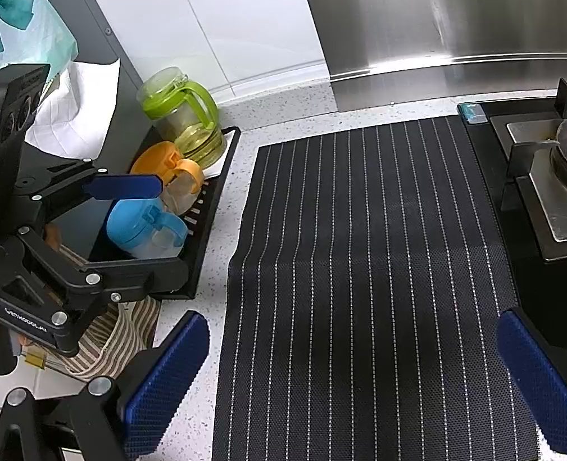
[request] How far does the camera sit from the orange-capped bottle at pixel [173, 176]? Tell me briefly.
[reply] It's roughly 0.446 meters from the lens.
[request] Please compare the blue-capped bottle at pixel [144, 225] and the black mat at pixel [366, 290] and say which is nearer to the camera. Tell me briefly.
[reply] It's the black mat.
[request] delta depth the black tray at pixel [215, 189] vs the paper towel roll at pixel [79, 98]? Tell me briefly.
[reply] Roughly 0.216 meters.
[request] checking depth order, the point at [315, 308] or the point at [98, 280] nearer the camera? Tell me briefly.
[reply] The point at [98, 280] sits closer.
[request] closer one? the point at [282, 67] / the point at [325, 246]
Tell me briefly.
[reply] The point at [325, 246], it seems.
